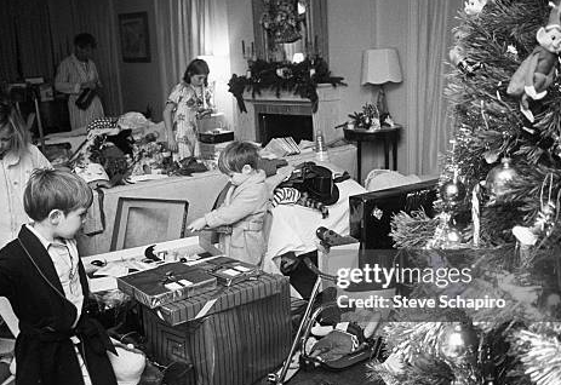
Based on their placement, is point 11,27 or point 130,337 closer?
point 130,337

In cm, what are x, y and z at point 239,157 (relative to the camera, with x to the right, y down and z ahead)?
(-21, -18, 291)

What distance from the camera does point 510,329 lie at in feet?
3.24

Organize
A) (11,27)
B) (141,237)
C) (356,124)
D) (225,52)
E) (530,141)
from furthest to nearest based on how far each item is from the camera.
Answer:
(11,27), (225,52), (356,124), (141,237), (530,141)

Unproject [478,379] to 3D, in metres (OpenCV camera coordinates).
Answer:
(0.37, 0.35, 1.09)

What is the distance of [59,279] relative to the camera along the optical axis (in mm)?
1632

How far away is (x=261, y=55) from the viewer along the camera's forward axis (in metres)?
6.21

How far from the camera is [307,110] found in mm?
5564

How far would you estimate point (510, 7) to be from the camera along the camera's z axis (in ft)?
3.49

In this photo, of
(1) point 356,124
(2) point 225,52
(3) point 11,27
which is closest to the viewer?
(1) point 356,124

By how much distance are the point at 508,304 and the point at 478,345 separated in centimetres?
12

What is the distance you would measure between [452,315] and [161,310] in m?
1.16

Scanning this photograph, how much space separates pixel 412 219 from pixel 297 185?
2247 mm

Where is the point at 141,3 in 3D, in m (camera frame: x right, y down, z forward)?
(-1.97, -2.67, 8.03)

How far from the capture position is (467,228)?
3.82ft

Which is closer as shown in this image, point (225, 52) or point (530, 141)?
point (530, 141)

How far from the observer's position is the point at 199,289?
2058 mm

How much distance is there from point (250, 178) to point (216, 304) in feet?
3.25

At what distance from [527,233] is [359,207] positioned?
5.11ft

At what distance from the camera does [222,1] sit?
6.82 meters

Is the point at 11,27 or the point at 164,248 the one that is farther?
the point at 11,27

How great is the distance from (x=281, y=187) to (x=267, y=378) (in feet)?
4.74

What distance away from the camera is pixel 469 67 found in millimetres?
1164
